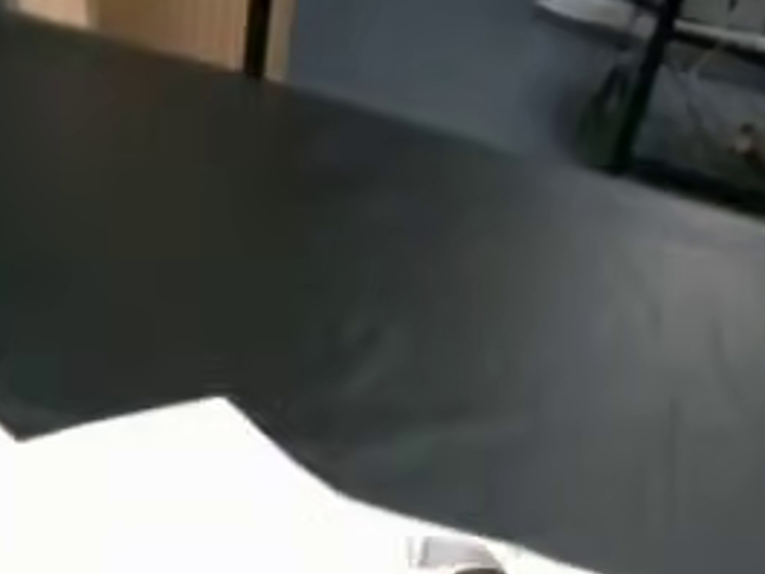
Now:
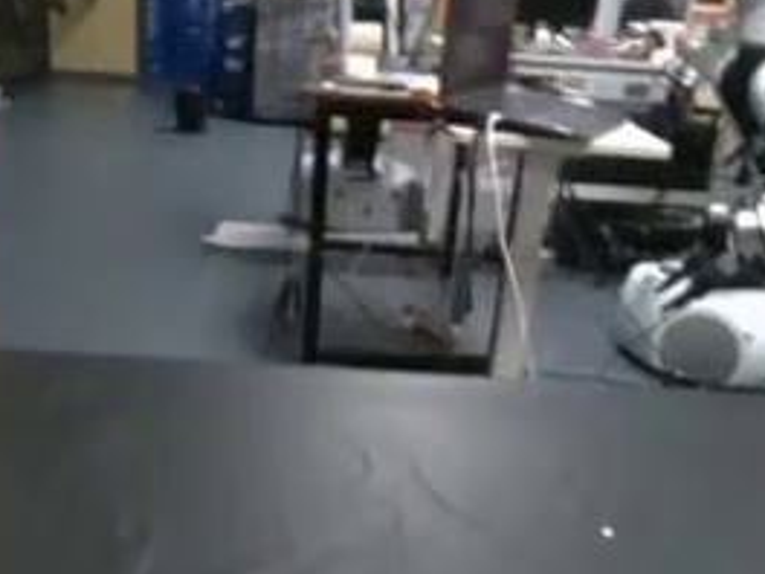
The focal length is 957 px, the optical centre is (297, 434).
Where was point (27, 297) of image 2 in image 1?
[337, 33]
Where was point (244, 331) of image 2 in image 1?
[553, 119]
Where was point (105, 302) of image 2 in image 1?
[415, 55]
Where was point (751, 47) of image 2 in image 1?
out of view
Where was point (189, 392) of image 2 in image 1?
[471, 182]
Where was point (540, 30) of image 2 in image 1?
out of view
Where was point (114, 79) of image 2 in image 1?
out of view
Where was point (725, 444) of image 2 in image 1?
out of view
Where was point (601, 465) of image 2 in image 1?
out of view
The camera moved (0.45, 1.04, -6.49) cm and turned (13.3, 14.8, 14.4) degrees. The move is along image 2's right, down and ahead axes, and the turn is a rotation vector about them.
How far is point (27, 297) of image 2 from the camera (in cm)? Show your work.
Match in image 1: (337, 33)
Lens distortion: small
Without the rotation = (337, 33) rotated by (-13.3, -14.8, -14.4) degrees = (22, 298)
Disparity in x = 22 - 27 = -5 px, too small to triangulate
Estimated depth: about 303.1 cm
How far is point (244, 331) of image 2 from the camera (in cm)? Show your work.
Match in image 1: (553, 119)
Lens distortion: small
Without the rotation = (553, 119) rotated by (-13.3, -14.8, -14.4) degrees = (243, 336)
Disparity in y = 336 - 331 = 5 px, too small to triangulate
Estimated depth: about 290.0 cm
